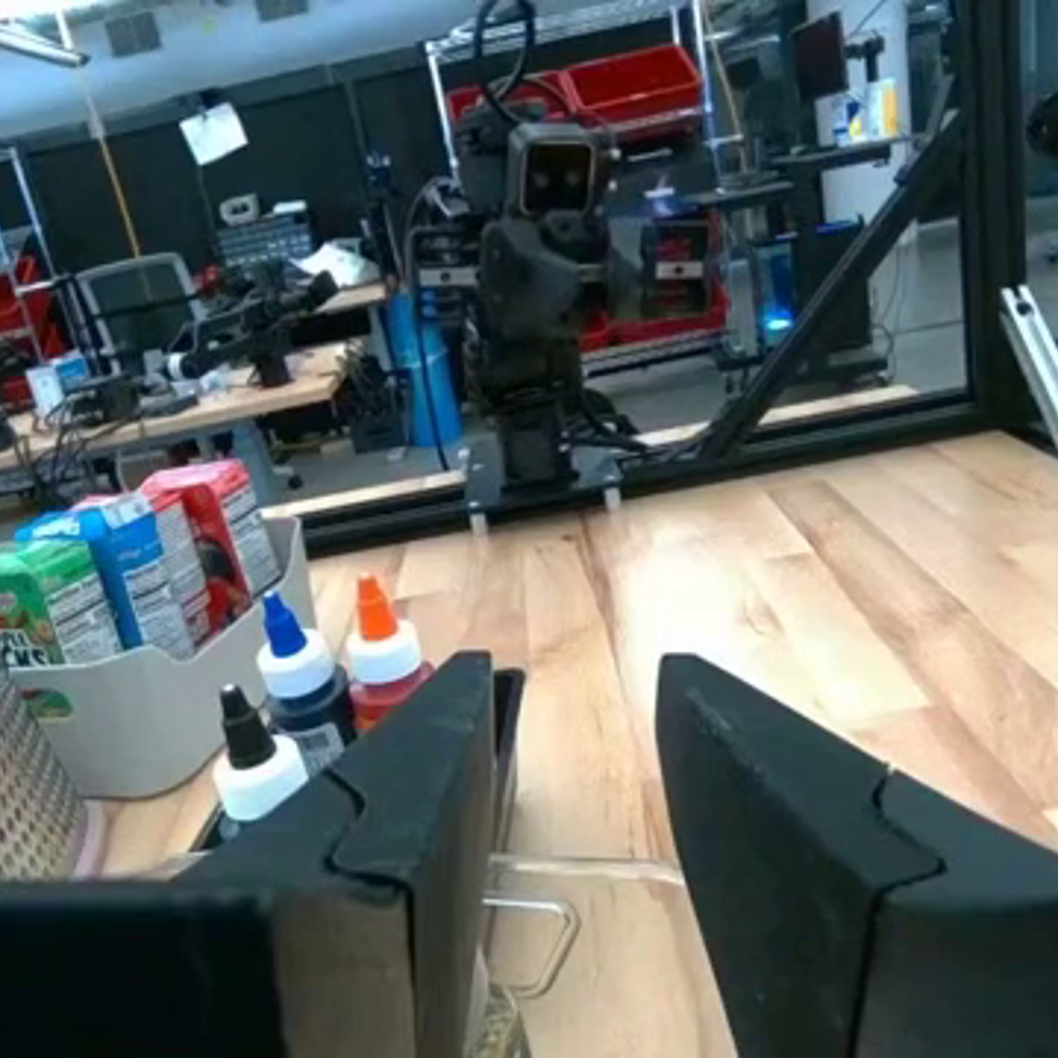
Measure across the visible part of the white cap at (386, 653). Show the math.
True span ~ 2.7 cm
Edge pixels: (352, 664), (419, 644)
Apparent span = sqrt((419 - 352)**2 + (664 - 644)**2) = 70 px
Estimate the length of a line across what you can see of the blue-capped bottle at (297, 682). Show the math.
True span ~ 2.9 cm
Edge pixels: (270, 688), (344, 672)
Apparent span = sqrt((344 - 270)**2 + (688 - 672)**2) = 76 px
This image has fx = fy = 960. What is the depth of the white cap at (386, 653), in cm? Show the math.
Distance from the camera = focal length * true span / apparent span = 960 * 2.7 / 70 = 37.0 cm
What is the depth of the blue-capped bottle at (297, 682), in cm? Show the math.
Distance from the camera = focal length * true span / apparent span = 960 * 2.9 / 76 = 36.6 cm
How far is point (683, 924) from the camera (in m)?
0.331
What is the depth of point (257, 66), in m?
4.540
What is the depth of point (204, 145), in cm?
458.2
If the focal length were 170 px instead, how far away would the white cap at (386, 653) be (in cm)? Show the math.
Distance from the camera = focal length * true span / apparent span = 170 * 2.7 / 70 = 6.6 cm
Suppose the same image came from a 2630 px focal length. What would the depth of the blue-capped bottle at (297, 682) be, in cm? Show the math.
Distance from the camera = focal length * true span / apparent span = 2630 * 2.9 / 76 = 100.4 cm
